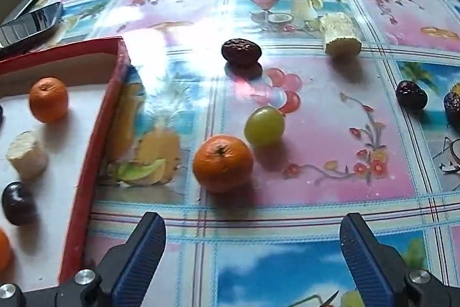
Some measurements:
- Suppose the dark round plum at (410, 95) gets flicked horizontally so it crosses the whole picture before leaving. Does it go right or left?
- left
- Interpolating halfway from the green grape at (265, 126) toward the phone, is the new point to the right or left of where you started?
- left
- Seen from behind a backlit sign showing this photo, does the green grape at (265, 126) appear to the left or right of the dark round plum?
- right
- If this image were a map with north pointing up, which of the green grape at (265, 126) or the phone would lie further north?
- the phone
